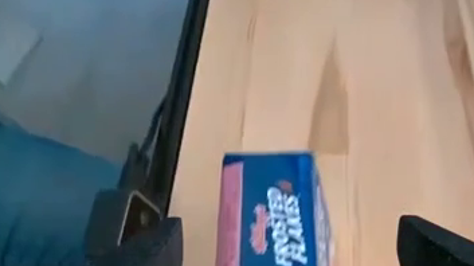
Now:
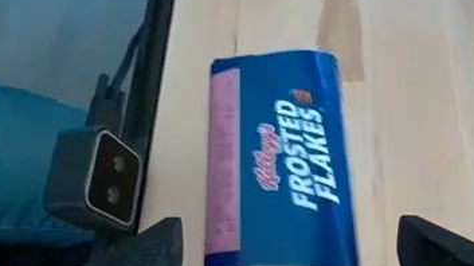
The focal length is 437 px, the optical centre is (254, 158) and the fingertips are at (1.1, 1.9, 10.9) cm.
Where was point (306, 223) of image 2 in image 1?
out of view
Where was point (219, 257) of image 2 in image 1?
out of view
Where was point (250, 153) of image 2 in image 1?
[248, 226]
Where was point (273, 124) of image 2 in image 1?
[265, 205]
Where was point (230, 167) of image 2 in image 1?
[234, 236]
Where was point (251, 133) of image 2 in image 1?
[249, 212]
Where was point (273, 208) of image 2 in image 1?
[262, 265]
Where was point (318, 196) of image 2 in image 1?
[292, 258]
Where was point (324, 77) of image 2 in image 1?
[302, 173]
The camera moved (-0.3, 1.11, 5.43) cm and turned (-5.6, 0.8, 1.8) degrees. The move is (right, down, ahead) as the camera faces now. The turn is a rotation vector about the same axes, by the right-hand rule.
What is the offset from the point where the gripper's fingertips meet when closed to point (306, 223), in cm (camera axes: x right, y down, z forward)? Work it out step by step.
In image 1: out of view, so can't triangulate
Estimated depth ≈ 10.9 cm
Right of the camera = (x − centre x) × depth / focal length = (306 − 254) × 10.9 / 437 = 1.3 cm
Down from the camera = (y − centre y) × depth / focal length = (223 − 158) × 10.9 / 437 = 1.6 cm
From the fingertips = (right, down, depth) − fingertips = (1.3, 1.6, 10.9) − (1.1, 1.9, 10.9) = (0.2, -0.3, 0.0) cm
If I closed now, would that point be between the fingertips? yes
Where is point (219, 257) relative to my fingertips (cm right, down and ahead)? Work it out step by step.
In image 1: out of view, so can't triangulate
Estimated depth ≈ 11.1 cm
Right of the camera = (x − centre x) × depth / focal length = (219 − 254) × 11.1 / 437 = -0.9 cm
Down from the camera = (y − centre y) × depth / focal length = (257 − 158) × 11.1 / 437 = 2.5 cm
From the fingertips = (right, down, depth) − fingertips = (-0.9, 2.5, 11.1) − (1.1, 1.9, 10.9) = (-2.0, 0.6, 0.2) cm
If I closed now, would that point be between the fingertips? yes
